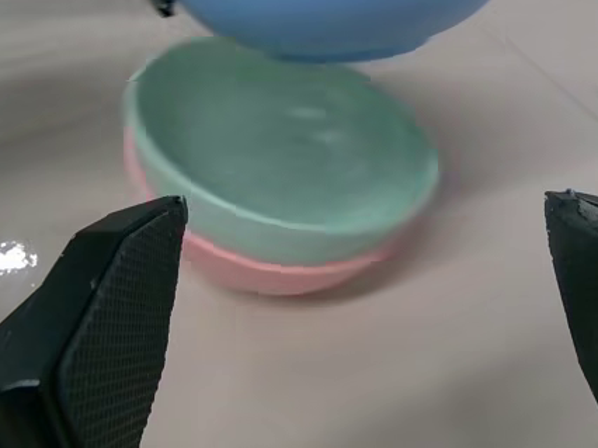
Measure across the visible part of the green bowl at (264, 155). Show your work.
Physical span ≈ 12.6 cm
Edges: (126, 124), (432, 193)
Apparent span = √((432 - 126)² + (193 - 124)²) = 314 px
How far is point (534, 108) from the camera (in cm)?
37.5
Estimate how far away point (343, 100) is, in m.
0.282
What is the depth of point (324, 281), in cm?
22.0
